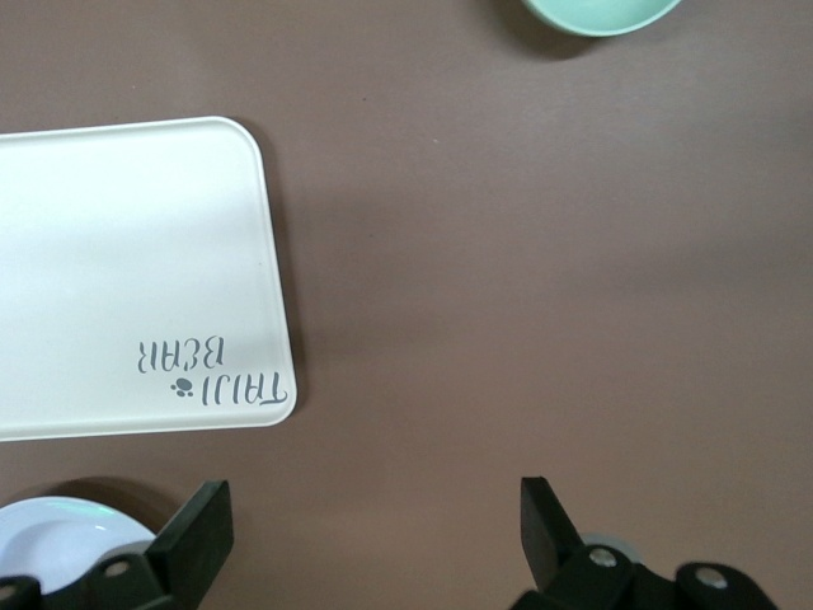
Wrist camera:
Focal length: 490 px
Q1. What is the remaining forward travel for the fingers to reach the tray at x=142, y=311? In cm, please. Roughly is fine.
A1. The tray at x=142, y=311: 27 cm.

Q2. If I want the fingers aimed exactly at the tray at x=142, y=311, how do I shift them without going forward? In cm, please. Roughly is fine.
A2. Just 22 cm left and 2 cm up.

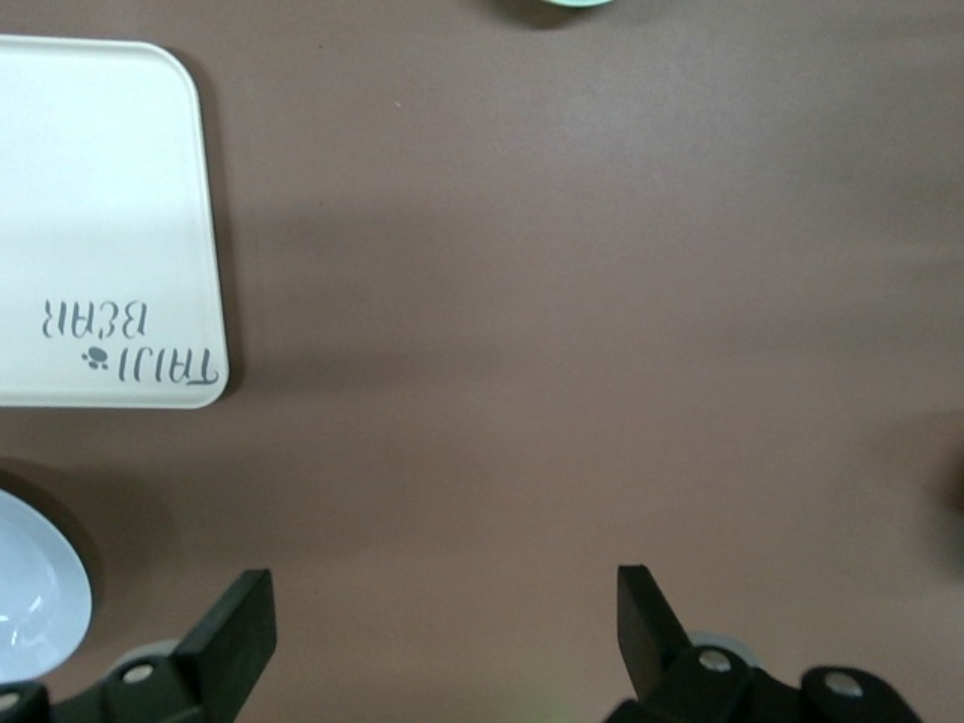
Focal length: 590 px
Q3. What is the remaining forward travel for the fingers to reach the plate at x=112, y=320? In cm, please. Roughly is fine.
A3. The plate at x=112, y=320: 30 cm.

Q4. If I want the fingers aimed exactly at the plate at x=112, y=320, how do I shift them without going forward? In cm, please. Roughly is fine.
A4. Just 28 cm left and 6 cm up.

